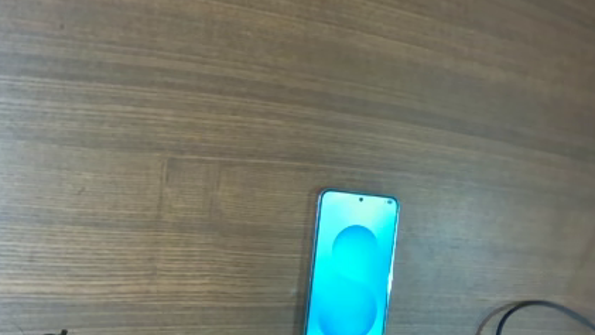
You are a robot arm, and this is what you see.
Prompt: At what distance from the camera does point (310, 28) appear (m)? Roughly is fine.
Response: Around 0.36 metres

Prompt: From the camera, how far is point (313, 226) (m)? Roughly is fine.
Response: Around 0.36 metres

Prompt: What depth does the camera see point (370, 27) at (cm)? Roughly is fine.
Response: Around 38 centimetres

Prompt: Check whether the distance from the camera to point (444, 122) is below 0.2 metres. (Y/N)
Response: N

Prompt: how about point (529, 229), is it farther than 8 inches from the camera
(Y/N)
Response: Y

